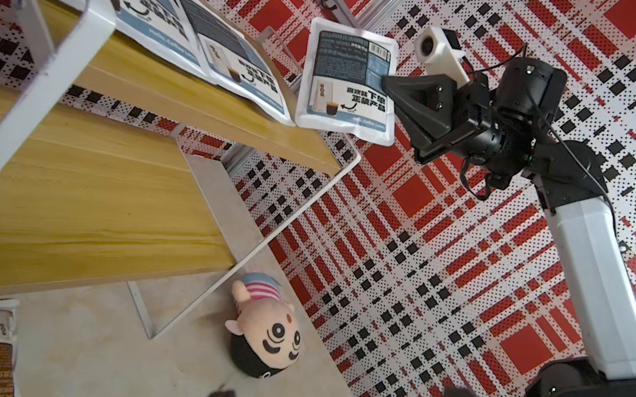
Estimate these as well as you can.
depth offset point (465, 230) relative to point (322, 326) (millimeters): -125
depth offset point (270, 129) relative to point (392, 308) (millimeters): -509
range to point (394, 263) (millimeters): 814
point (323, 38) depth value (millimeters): 370
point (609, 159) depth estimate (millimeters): 653
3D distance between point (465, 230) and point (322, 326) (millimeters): 396
